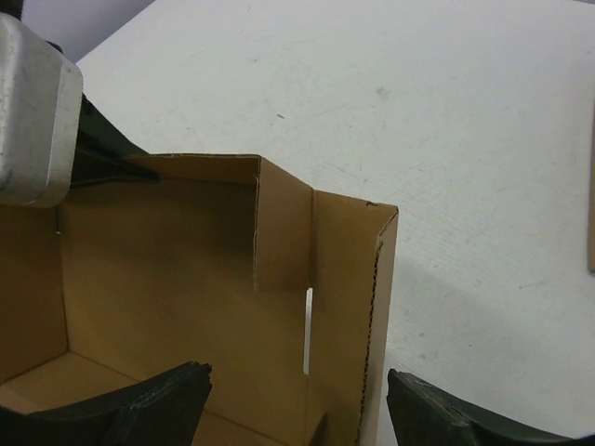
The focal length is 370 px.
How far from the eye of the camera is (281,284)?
0.184 meters

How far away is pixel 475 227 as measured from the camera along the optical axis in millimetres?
335

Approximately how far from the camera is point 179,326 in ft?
0.885

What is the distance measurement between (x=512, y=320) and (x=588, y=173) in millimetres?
168

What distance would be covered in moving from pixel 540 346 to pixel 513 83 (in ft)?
0.954

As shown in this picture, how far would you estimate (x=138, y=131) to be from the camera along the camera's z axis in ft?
1.594

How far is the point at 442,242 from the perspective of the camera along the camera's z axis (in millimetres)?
334

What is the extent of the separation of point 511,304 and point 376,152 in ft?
0.642

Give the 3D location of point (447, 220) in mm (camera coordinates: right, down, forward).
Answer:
(143, -1, 343)

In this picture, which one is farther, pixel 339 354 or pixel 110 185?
pixel 110 185

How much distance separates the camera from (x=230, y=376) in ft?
0.839

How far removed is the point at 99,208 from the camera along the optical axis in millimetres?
288

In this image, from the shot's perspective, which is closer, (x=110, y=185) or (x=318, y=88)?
(x=110, y=185)

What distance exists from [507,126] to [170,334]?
0.383m

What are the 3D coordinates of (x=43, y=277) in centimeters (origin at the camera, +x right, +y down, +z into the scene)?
(-20.8, 4.6, 29.8)

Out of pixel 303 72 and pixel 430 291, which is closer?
pixel 430 291

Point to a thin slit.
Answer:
(307,330)

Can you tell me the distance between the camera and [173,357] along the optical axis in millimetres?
274
